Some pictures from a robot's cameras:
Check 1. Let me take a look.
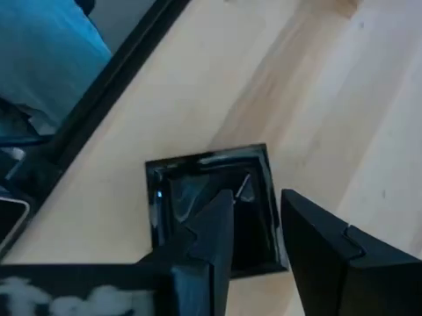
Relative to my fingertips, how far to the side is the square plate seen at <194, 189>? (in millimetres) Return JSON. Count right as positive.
{"right_mm": -31}
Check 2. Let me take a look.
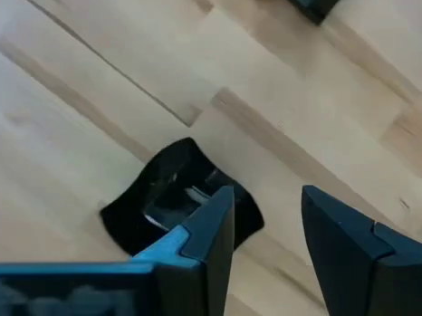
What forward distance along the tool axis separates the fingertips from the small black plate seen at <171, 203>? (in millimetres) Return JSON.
{"result_mm": 89}
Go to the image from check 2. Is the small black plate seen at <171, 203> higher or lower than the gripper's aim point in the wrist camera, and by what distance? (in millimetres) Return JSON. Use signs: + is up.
{"up_mm": -54}
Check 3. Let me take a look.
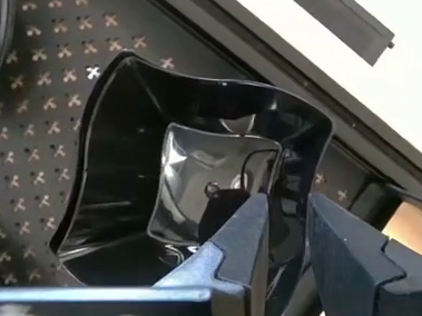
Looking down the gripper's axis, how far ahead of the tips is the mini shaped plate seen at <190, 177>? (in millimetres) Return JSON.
{"result_mm": 59}
